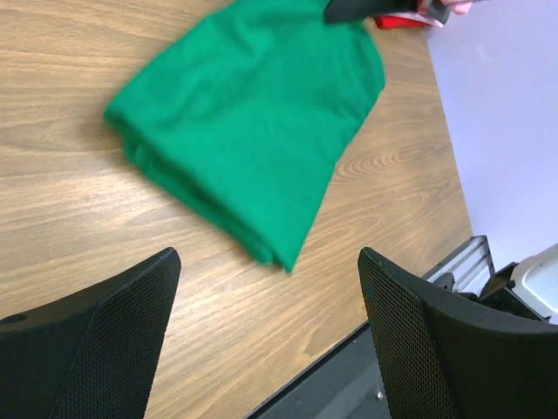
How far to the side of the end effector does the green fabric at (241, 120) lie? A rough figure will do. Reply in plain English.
Just about 1 inch left.
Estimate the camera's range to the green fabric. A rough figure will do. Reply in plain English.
Looks like 12 inches.
